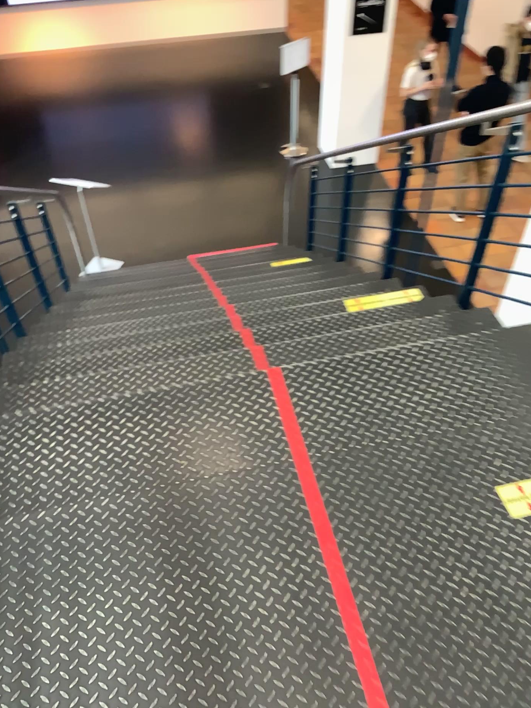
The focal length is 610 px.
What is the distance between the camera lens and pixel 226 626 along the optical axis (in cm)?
153

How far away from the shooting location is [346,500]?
1785 millimetres

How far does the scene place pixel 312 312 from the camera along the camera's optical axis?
3.01 metres

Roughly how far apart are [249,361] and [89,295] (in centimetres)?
256

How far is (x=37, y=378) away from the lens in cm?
254

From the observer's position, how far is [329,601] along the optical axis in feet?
5.15

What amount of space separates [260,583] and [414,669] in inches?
16.7

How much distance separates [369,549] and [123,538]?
680mm

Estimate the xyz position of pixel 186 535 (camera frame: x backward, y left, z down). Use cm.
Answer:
(-171, 22, 51)

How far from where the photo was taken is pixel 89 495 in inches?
70.8

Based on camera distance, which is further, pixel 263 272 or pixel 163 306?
pixel 263 272

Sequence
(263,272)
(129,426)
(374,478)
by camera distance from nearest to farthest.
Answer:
1. (374,478)
2. (129,426)
3. (263,272)

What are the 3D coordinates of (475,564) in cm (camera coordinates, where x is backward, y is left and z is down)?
(-163, -56, 56)

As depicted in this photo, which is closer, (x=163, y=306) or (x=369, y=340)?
(x=369, y=340)

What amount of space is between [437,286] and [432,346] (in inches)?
43.5

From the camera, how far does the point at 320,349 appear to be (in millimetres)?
2406

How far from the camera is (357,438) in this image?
6.33ft

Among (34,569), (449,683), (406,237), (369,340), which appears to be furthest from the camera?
(406,237)

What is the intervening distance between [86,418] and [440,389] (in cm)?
121

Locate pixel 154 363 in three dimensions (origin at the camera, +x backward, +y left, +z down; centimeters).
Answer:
(-253, 46, 4)

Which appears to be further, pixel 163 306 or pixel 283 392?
pixel 163 306

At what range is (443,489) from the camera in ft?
5.90

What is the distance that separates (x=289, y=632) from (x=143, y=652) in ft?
1.17
